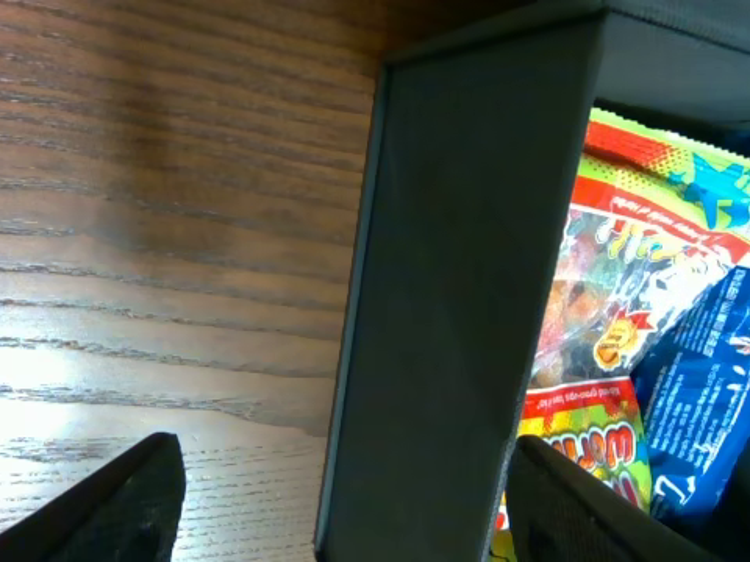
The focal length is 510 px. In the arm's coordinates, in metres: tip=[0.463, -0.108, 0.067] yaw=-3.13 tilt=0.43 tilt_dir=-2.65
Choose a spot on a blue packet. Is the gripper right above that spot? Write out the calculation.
Blue packet: at (707, 377)
Spot straight below the gripper: (253, 330)
Error right in the picture ≈ 0.171 m
Error up in the picture ≈ -0.030 m
Picture right, in the arm's axes = (cos(yaw), sin(yaw)) = (cos(-3.13), sin(-3.13)) = (-1.000, -0.012)
Picture up, in the arm's axes = (-sin(yaw), cos(yaw)) = (0.012, -1.000)
Move = error right × picture right + error up × picture up = 0.171 × (-1.000, -0.012) + (-0.030) × (0.012, -1.000) = (-0.171, 0.028) m
Goal = tip + move = (0.463, -0.108) + (-0.171, 0.028) = (0.292, -0.080) m
Distance to move = √((-0.171)² + 0.028²) = 0.173 m
Lined up (within 0.02 m)? 0.173 ≥ 0.02, so no
